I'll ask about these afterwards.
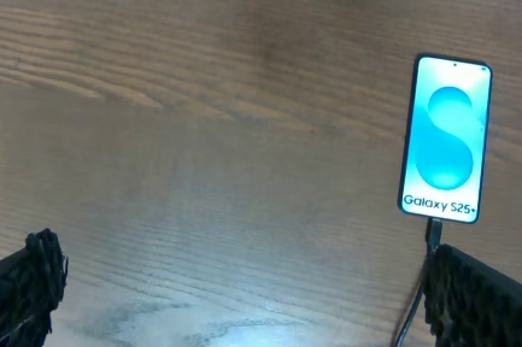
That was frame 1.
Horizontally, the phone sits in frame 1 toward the right.
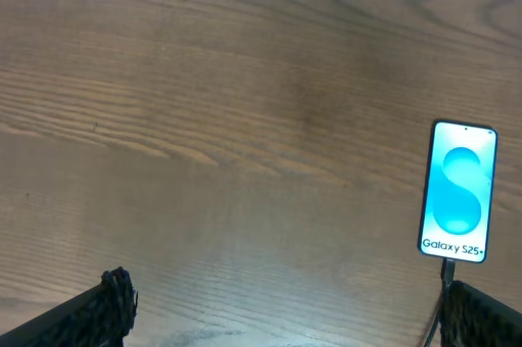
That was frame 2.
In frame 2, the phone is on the right.
